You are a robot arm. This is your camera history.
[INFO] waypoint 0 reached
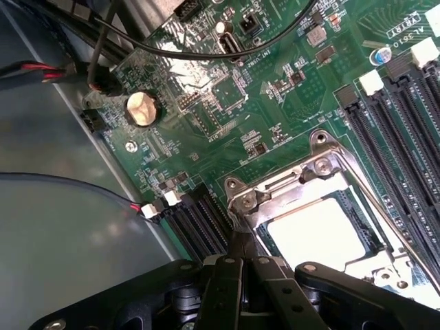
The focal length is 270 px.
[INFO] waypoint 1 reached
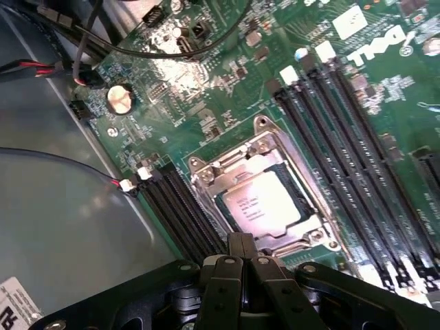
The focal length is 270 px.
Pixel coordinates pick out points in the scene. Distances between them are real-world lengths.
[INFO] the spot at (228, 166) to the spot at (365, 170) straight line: 84 mm.
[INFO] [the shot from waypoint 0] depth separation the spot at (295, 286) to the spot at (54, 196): 51 mm.
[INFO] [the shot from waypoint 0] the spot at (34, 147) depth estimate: 142 mm.
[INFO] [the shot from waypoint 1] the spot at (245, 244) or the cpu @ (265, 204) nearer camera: The spot at (245, 244).
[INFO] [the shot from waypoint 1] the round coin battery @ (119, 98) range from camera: 193 mm.
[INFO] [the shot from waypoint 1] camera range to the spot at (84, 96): 209 mm.
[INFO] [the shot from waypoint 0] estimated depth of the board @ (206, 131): 159 mm.
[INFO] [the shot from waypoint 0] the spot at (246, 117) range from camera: 149 mm.
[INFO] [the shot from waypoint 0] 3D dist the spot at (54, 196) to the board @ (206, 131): 88 mm.
